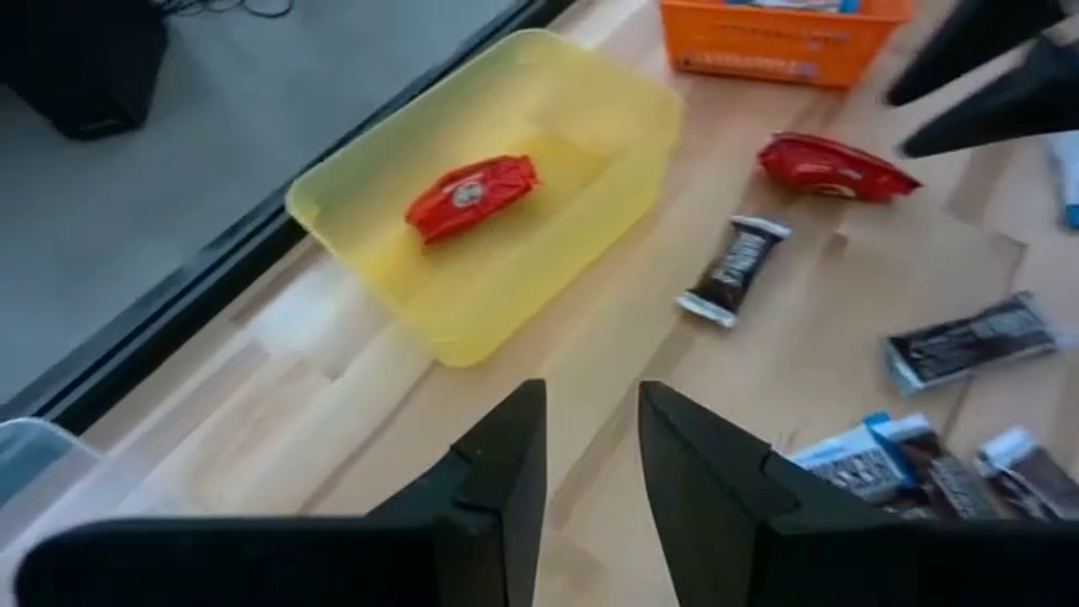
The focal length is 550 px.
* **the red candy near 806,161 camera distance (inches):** 12.3
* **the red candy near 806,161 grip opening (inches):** 1.1
